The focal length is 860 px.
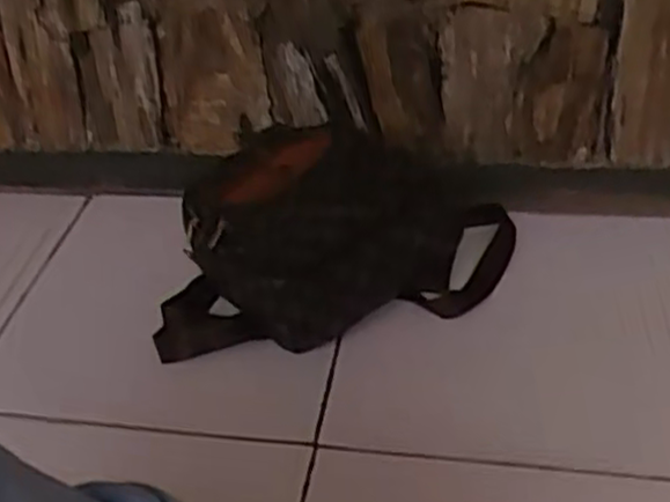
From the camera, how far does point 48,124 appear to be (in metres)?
1.111

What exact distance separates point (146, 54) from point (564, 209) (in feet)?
1.772

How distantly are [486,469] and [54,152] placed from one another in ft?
2.259

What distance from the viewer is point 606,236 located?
1.092m

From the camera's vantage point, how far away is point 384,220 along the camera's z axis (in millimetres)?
867

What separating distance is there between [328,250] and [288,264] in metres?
0.042

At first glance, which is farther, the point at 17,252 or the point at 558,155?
the point at 17,252

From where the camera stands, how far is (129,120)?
1.078 metres

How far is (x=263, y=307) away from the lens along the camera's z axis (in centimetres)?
89.2

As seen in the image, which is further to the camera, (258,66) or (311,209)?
(258,66)

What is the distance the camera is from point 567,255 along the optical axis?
1126mm

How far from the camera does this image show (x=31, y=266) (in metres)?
1.180

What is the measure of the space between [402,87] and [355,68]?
5.9 centimetres

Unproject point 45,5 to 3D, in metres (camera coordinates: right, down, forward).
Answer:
(-0.341, -0.290, 1.009)

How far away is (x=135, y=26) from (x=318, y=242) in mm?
362

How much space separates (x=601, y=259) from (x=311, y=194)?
0.436 m

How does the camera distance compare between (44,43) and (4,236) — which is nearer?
(44,43)

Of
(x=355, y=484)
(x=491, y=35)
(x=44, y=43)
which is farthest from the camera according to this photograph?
(x=44, y=43)

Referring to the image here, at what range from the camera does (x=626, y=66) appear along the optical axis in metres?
0.964

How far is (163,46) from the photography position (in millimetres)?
1024

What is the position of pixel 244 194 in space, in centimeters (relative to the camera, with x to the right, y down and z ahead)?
(-10.1, -6.3, 96.6)

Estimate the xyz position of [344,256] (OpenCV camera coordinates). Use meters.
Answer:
(0.009, 0.005, 0.870)

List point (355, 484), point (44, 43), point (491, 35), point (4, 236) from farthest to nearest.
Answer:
1. point (4, 236)
2. point (44, 43)
3. point (491, 35)
4. point (355, 484)
